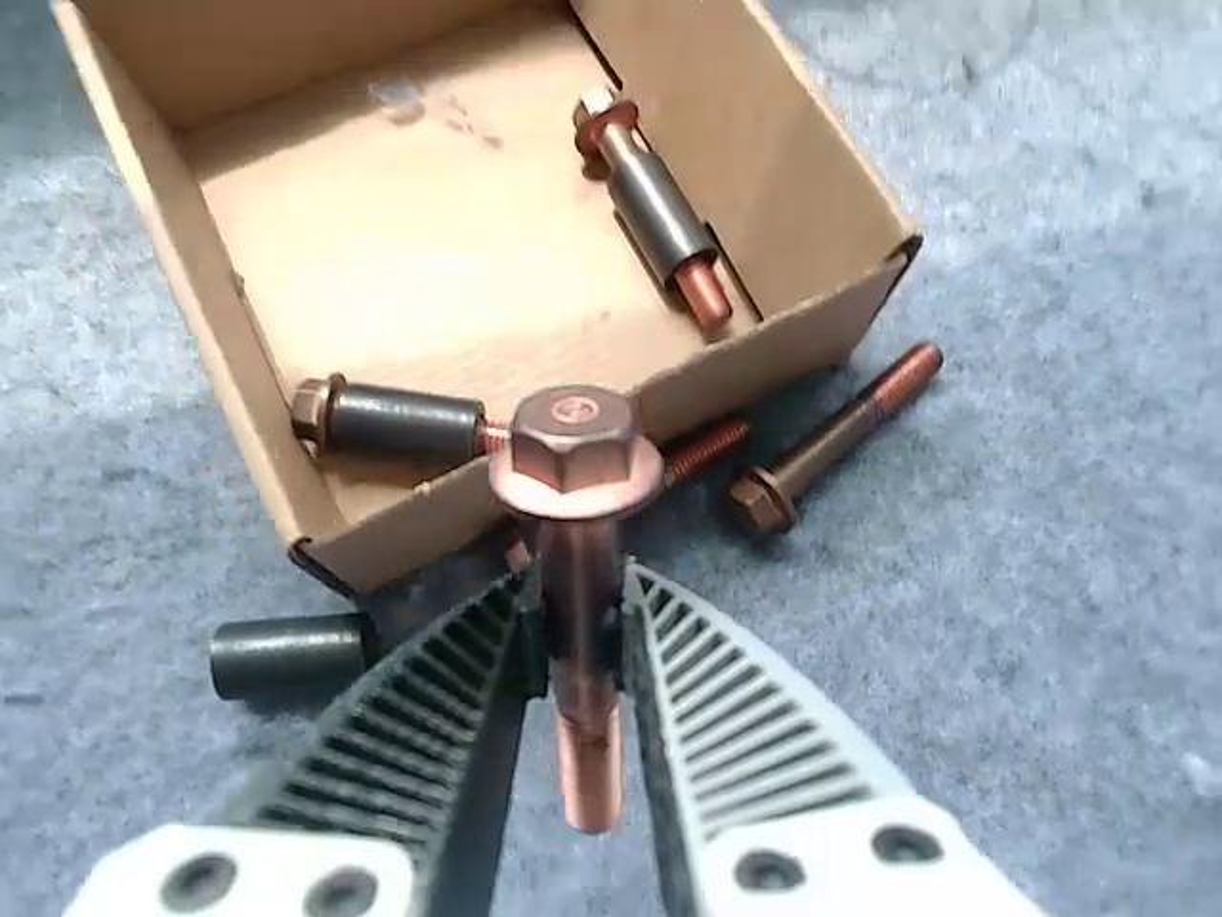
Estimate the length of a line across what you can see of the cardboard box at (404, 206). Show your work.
Actual size ≈ 15.1 cm
Endpoints: (182, 309), (778, 34)
Size in pixels = √((778 - 182)² + (309 - 34)²) = 656 px
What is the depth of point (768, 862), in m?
0.075
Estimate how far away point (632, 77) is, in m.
0.255
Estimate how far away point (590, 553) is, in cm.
11.6
